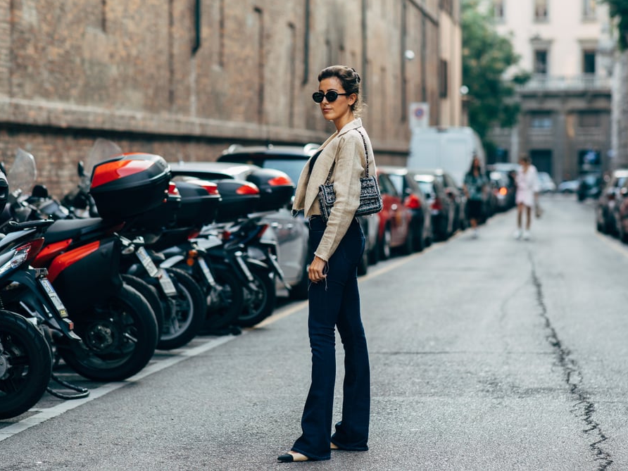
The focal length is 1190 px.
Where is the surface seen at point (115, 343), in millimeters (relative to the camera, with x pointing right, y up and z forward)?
(-1319, -719, 7870)

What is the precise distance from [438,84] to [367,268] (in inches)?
1629

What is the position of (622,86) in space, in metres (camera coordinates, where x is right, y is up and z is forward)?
(17.28, 8.37, 66.87)

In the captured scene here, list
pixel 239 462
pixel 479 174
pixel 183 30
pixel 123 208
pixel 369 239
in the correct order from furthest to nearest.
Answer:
1. pixel 479 174
2. pixel 183 30
3. pixel 369 239
4. pixel 123 208
5. pixel 239 462

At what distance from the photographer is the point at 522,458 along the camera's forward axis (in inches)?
221

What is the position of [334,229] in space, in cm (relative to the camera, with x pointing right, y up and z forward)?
(10, 3, 544)

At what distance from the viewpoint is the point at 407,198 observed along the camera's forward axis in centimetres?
2164

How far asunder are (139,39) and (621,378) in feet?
45.3

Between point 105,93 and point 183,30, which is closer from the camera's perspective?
point 105,93

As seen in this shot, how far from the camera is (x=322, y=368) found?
18.1ft

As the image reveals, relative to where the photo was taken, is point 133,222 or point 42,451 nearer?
point 42,451

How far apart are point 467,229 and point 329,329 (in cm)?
2734

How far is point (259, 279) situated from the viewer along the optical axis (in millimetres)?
10793

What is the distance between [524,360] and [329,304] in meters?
3.60

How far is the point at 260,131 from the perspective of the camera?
26.8 m

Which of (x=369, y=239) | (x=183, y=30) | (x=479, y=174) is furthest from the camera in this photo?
(x=479, y=174)

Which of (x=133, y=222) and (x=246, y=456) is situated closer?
(x=246, y=456)

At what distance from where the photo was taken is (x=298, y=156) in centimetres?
1350

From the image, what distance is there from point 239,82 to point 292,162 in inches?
490

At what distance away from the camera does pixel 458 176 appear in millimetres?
35546

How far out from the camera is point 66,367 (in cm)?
877

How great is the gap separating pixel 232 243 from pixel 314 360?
5109 millimetres

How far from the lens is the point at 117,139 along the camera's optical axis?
1892 cm
